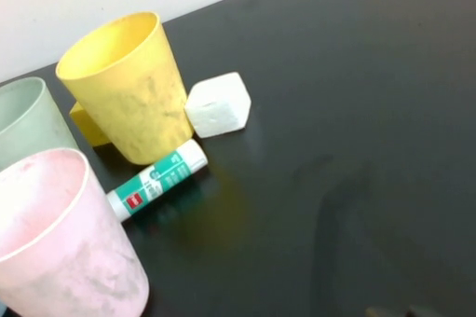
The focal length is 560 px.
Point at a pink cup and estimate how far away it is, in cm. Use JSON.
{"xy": [32, 268], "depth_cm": 23.9}
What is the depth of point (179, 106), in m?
0.373
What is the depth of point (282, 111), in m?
0.369
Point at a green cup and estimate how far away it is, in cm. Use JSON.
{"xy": [15, 123], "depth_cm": 33.5}
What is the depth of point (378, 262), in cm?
25.3
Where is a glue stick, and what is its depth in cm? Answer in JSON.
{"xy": [166, 172], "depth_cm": 35.1}
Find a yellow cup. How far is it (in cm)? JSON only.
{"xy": [120, 73], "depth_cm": 33.6}
